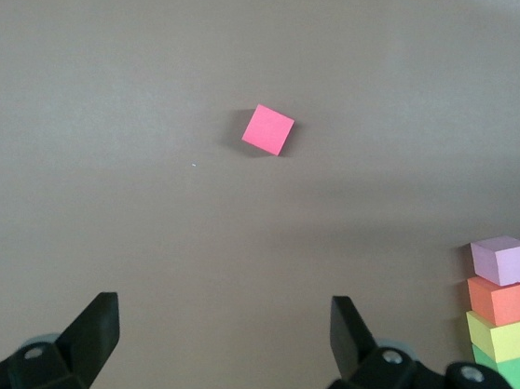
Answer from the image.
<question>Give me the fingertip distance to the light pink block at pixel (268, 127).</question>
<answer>40.9 centimeters</answer>
